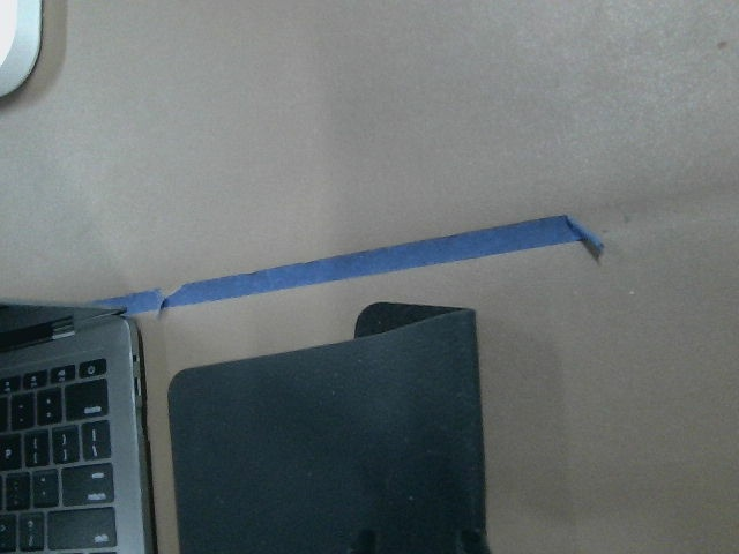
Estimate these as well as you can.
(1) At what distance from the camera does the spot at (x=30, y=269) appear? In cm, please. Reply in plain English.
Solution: I'd say 27.8 cm.
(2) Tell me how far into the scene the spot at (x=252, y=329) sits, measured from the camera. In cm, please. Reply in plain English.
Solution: 22.5 cm, roughly.
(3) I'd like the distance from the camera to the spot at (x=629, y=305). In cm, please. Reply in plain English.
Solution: Its depth is about 17.4 cm.
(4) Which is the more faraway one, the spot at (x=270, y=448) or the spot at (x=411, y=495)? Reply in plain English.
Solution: the spot at (x=270, y=448)
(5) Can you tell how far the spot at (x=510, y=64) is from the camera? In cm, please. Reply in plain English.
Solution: Around 19.9 cm.
